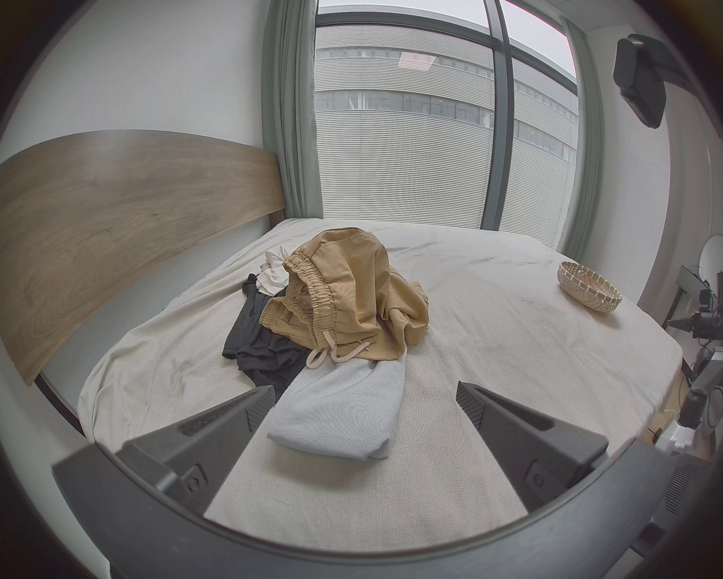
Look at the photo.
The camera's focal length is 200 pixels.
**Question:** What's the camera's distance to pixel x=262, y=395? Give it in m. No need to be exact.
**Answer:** Maybe 0.08 metres.

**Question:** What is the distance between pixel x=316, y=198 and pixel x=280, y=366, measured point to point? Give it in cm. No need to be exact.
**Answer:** About 129 centimetres, straight-line.

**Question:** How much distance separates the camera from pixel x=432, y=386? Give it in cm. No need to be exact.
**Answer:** About 26 centimetres from the camera.

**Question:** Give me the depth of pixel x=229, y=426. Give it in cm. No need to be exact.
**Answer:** About 6 centimetres.

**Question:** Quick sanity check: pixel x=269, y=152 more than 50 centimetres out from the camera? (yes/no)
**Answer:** yes

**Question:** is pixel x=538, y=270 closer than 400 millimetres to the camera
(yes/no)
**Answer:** no

